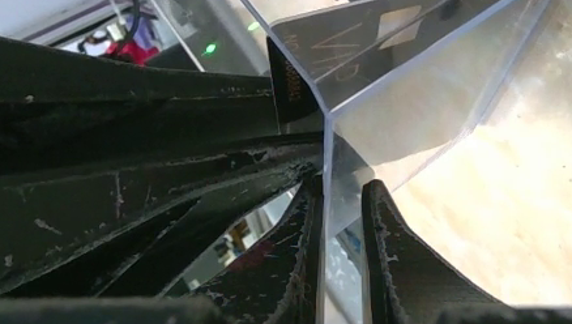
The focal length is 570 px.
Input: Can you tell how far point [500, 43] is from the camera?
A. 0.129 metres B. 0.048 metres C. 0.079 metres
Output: A
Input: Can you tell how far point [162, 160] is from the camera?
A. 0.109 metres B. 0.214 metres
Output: A
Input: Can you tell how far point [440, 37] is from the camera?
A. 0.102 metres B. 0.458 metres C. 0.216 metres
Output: A
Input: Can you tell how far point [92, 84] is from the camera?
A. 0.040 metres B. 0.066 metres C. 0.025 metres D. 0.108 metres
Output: D
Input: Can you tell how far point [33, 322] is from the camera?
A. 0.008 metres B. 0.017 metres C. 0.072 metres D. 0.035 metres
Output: D
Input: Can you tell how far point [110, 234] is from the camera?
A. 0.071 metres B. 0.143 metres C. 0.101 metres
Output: C
